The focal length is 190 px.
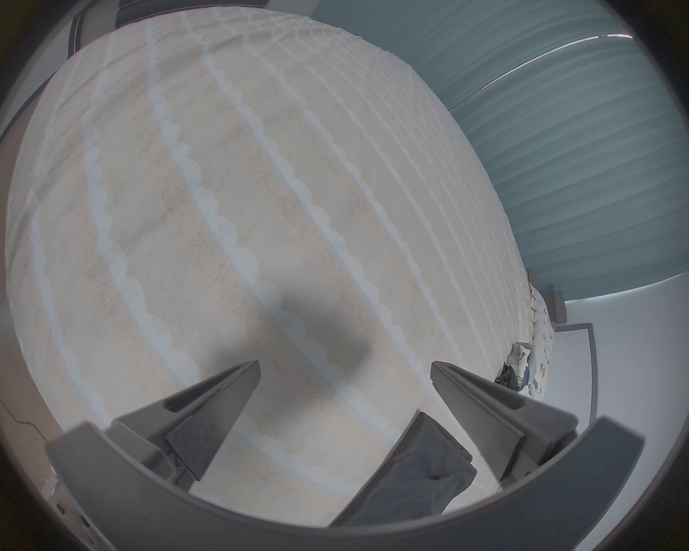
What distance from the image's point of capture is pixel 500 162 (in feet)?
2.874

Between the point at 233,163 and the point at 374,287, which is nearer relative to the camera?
the point at 233,163

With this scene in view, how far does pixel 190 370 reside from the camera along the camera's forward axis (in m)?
0.090

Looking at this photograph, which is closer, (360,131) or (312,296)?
(312,296)

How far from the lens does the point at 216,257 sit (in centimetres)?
11.3

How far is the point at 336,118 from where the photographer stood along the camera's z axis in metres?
0.200

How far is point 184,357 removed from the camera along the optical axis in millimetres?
89

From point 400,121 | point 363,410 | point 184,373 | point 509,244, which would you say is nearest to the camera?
point 184,373

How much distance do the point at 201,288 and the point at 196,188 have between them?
7.6 centimetres

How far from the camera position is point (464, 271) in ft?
1.000

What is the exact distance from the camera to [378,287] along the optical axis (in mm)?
184

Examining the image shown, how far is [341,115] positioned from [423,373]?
35.6 cm

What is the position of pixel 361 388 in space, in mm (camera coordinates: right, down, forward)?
(16, 103, 154)

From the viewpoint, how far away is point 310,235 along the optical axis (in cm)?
15.5

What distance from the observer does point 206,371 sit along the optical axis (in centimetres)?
9.5

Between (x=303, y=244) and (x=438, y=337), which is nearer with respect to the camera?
(x=303, y=244)

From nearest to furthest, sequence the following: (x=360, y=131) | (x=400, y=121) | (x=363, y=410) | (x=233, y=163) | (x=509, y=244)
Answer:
(x=233, y=163) < (x=363, y=410) < (x=360, y=131) < (x=400, y=121) < (x=509, y=244)

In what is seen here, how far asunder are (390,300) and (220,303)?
15.4cm

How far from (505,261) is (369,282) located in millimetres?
663

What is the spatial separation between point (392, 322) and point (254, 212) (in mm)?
164

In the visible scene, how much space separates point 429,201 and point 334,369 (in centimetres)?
28.2

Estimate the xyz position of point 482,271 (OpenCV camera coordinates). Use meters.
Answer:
(0.312, -0.010, 0.362)

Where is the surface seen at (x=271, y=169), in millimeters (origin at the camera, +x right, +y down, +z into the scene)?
(-64, -94, 145)
